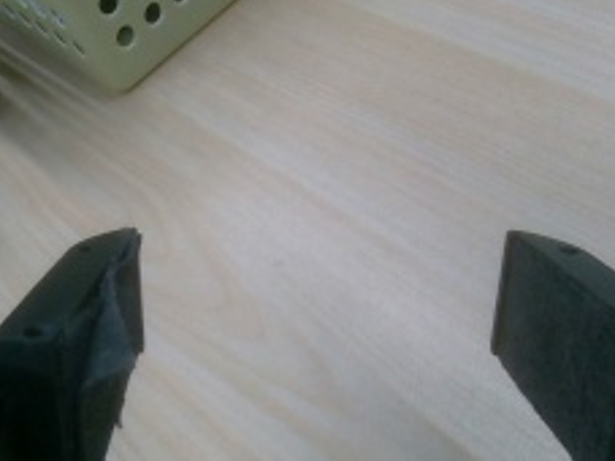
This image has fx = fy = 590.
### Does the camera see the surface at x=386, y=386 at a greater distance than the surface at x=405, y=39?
No.

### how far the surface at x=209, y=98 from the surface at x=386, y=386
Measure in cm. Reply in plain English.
Between the surface at x=209, y=98 and the surface at x=386, y=386, the distance is 13.2 cm.

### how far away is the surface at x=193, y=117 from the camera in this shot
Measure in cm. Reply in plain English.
The distance between the lens and the surface at x=193, y=117 is 22.4 cm.

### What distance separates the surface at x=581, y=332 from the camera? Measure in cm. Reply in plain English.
Looking through the camera, the surface at x=581, y=332 is about 8.2 cm away.

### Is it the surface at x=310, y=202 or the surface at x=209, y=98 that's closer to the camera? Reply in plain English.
In the comparison between the surface at x=310, y=202 and the surface at x=209, y=98, the closer to the camera is the surface at x=310, y=202.

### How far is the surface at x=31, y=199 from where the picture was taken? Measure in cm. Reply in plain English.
Relative to the camera, the surface at x=31, y=199 sits at a depth of 21.8 cm.

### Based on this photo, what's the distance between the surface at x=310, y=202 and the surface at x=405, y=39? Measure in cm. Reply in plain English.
The Euclidean distance from the surface at x=310, y=202 to the surface at x=405, y=39 measures 8.0 cm.

